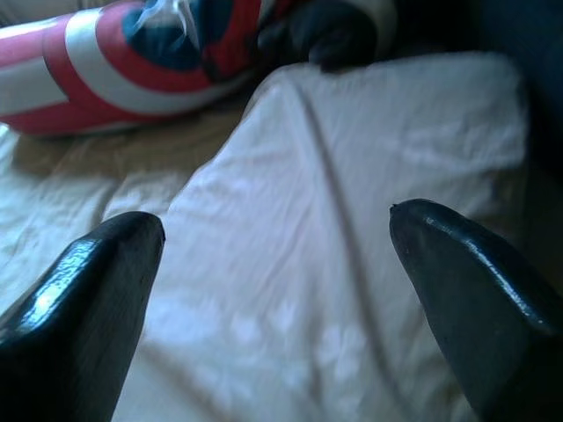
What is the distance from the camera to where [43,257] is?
0.49 meters

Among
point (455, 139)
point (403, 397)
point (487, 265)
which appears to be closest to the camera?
point (487, 265)

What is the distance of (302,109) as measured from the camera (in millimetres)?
425

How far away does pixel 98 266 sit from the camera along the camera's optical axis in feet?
0.22

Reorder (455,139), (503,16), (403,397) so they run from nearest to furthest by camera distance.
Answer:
1. (403,397)
2. (455,139)
3. (503,16)

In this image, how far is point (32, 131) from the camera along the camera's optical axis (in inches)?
25.94

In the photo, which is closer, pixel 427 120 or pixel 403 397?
pixel 403 397

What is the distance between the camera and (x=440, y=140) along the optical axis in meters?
0.33

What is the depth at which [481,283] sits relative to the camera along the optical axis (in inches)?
2.62

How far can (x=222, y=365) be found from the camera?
9.07 inches

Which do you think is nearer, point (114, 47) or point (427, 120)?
point (427, 120)

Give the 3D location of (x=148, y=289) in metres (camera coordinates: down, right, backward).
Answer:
(0.023, -0.036, -0.094)

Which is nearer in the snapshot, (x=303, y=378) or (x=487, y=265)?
(x=487, y=265)

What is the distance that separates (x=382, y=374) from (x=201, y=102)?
53.1cm

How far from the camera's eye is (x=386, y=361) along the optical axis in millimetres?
206

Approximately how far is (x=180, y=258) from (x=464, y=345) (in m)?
0.28

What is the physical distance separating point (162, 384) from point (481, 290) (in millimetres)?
232

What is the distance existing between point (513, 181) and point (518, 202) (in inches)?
0.73

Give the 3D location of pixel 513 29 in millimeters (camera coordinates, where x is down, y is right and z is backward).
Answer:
(-217, 287, -429)

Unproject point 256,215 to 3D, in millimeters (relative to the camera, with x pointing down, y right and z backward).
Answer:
(9, -23, -332)

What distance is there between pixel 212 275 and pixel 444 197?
203 mm

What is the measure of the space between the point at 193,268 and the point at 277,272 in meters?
0.08

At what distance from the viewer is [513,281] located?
62 mm
